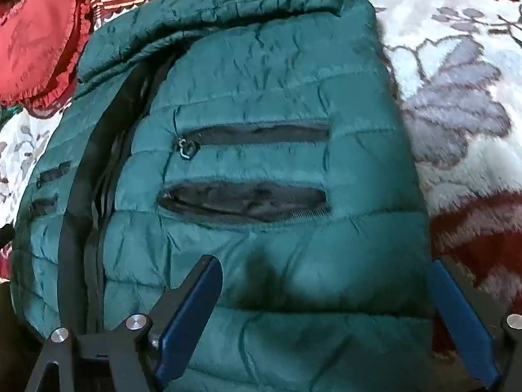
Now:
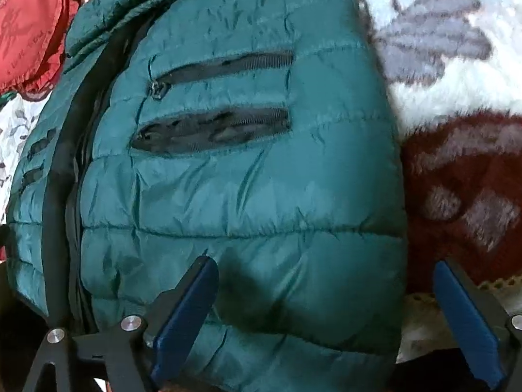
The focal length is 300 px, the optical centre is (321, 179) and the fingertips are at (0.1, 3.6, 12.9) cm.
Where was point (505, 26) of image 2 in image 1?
out of view
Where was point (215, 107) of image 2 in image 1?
[251, 179]
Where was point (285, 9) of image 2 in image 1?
[317, 75]
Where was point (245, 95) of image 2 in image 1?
[283, 171]
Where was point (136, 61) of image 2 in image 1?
[159, 108]
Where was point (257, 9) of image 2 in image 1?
[287, 70]
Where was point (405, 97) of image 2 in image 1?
[432, 177]
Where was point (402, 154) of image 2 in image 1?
[431, 241]
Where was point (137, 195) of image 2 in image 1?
[168, 257]
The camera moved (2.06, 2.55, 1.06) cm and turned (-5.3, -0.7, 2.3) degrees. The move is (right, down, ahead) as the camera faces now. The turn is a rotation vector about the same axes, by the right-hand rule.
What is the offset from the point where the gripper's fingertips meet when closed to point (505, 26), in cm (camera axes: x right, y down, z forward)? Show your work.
Same point in image 1: out of view, so can't triangulate
Depth by eye ≈ 16.6 cm
Right of the camera ≈ 13.3 cm
Down from the camera ≈ -11.1 cm
Offset = (right, down, depth) - fingertips = (13.3, -11.1, 16.6) - (0.1, 3.6, 12.9) = (13.2, -14.7, 3.7) cm
Would closing now pinch that exact spot? no
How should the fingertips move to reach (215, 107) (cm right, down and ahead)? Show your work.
Same point in image 1: (251, 179)
Lens distortion: too large to triangulate
Depth by eye ≈ 15.4 cm
Right of the camera ≈ -5.8 cm
Down from the camera ≈ -3.9 cm
Offset = (right, down, depth) - fingertips = (-5.8, -3.9, 15.4) - (0.1, 3.6, 12.9) = (-5.9, -7.5, 2.5) cm
Would closing now pinch that exact spot? no
